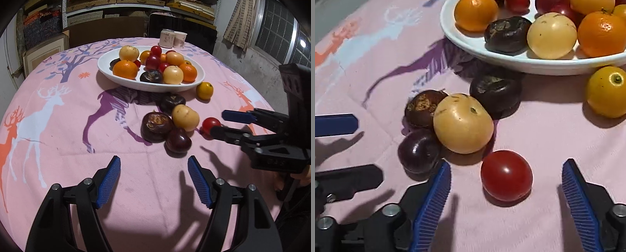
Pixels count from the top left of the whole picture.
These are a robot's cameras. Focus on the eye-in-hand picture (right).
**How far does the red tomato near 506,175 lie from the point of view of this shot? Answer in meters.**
0.124

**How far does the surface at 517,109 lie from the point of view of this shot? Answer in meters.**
0.182

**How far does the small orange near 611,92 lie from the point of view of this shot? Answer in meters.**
0.132

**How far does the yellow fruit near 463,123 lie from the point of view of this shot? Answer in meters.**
0.147

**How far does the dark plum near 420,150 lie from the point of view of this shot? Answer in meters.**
0.157

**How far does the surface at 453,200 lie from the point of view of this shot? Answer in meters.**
0.150

